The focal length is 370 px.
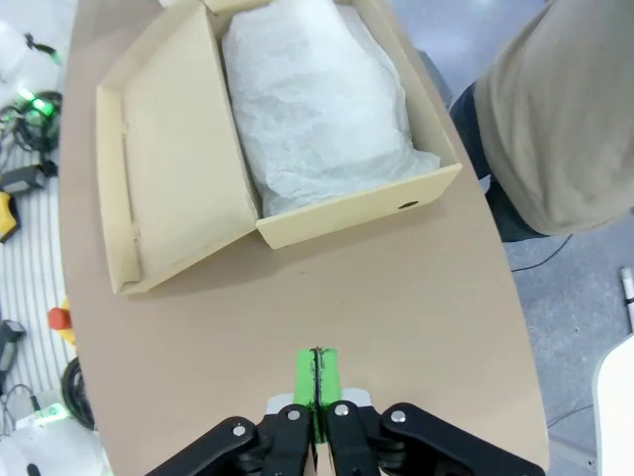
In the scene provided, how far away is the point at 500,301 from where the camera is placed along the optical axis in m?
0.388

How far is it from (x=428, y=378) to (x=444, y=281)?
111 mm

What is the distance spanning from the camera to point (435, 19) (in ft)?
4.908

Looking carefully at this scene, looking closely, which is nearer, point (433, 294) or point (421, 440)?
point (421, 440)

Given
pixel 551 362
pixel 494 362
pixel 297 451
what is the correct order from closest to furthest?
pixel 297 451 < pixel 494 362 < pixel 551 362

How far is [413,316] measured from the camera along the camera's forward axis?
1.320 ft

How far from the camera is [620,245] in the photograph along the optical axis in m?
1.148

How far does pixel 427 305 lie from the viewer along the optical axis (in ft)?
1.319

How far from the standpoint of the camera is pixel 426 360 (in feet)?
1.278

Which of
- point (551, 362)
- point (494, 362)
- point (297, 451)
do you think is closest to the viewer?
point (297, 451)

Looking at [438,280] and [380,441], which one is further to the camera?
[438,280]

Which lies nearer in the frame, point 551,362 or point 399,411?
point 399,411

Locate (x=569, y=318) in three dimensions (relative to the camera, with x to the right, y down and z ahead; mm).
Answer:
(943, 289, 1149)

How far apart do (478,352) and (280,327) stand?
231 millimetres

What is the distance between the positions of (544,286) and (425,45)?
113.0cm

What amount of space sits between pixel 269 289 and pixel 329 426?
35.5 cm

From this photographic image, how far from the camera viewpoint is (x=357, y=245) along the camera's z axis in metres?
0.431

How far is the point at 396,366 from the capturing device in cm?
39.4

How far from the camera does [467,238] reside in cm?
40.9

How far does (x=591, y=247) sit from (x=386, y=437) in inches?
59.58

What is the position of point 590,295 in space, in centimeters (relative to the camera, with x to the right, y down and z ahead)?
(104.7, 20.9, 114.4)

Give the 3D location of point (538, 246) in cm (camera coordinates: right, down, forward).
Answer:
(82.2, 2.5, 121.9)

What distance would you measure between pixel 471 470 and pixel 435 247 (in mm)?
361
